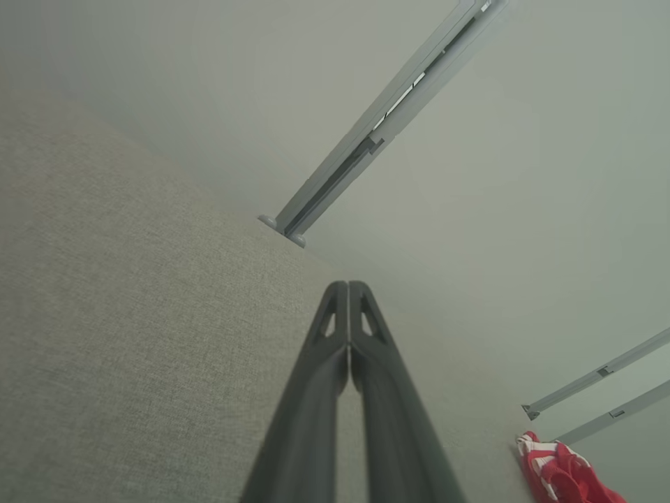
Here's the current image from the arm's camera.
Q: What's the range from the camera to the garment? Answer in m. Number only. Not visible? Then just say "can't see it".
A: 0.378
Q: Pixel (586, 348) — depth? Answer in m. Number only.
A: 0.952
